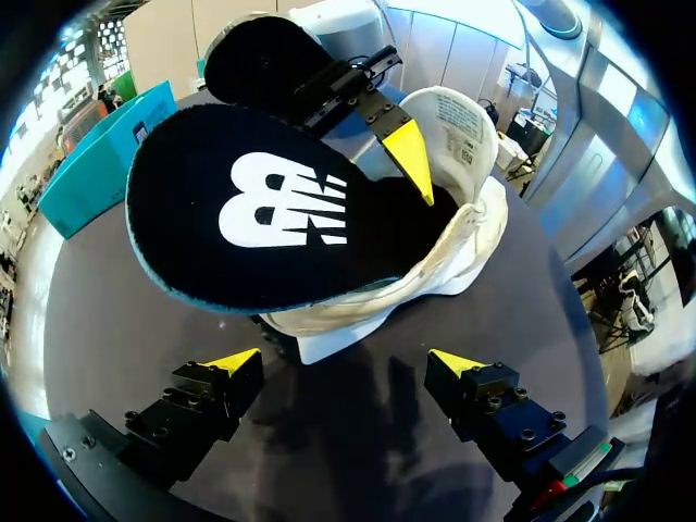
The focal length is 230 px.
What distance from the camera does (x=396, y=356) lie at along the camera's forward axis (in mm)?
179

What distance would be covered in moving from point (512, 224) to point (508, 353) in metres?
0.190

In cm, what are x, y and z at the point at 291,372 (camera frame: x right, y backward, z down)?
(-4.4, -16.8, 8.5)

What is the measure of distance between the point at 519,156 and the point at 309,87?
2.301 meters

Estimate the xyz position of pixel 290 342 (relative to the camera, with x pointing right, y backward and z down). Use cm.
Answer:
(-4.6, -18.1, 6.3)

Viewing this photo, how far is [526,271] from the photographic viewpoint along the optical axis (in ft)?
0.751

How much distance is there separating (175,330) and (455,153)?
277 millimetres

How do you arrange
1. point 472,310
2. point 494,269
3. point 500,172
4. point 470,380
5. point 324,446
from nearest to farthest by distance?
point 470,380, point 324,446, point 472,310, point 494,269, point 500,172

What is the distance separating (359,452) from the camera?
13.7 cm

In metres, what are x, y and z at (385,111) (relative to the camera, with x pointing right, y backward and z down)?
(0.021, -0.103, -0.084)

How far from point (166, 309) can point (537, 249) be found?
475 millimetres

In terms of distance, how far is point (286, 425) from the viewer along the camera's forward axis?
145 millimetres

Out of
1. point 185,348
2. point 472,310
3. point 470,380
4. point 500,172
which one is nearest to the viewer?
point 470,380

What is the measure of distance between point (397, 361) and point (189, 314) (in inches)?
7.77

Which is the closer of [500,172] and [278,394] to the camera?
[278,394]

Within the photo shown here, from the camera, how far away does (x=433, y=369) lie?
99 mm

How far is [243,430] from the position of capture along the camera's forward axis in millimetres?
138

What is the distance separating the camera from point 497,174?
12.91 inches

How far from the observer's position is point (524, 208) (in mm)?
290

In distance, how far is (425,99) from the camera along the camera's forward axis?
0.103 meters

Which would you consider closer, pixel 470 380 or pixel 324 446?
pixel 470 380

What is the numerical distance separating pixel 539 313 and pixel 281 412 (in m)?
0.296
